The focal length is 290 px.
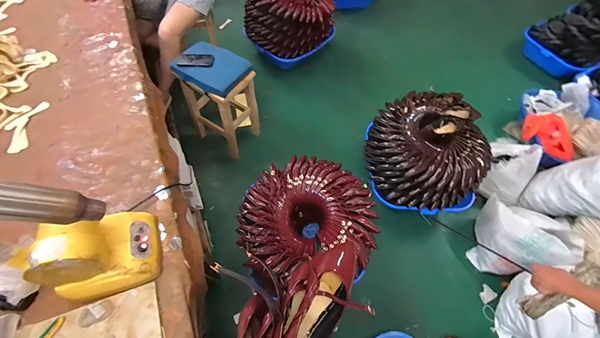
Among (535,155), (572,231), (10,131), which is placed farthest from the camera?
(535,155)

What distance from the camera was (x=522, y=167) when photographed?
1549 millimetres

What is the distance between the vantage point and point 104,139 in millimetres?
979

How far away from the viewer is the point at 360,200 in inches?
46.76

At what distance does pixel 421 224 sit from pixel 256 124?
113.3cm

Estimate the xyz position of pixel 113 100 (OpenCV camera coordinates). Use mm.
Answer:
(-687, -251, 1070)

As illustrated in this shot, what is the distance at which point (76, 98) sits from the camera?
109.0cm

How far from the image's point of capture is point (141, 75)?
1.14m

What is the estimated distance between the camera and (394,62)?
2.14 m

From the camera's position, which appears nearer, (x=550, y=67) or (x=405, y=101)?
(x=405, y=101)

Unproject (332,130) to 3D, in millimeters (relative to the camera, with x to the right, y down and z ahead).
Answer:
(249, -292, 2209)

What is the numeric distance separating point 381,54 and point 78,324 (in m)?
2.22

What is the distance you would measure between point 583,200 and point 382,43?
1547 millimetres

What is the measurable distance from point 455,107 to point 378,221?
71.0 centimetres

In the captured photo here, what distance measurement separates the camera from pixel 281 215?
1.24 metres

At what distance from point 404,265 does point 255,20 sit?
1.74 metres

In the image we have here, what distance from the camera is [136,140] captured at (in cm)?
95.3

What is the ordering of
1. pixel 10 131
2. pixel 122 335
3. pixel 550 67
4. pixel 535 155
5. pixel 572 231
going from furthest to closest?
pixel 550 67, pixel 535 155, pixel 572 231, pixel 10 131, pixel 122 335

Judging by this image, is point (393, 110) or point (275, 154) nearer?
point (393, 110)

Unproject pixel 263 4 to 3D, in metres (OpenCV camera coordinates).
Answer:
(-0.229, -1.032, 1.820)

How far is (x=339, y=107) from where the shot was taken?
2.21 m

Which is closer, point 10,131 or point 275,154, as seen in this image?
point 10,131

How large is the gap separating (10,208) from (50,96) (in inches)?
35.75
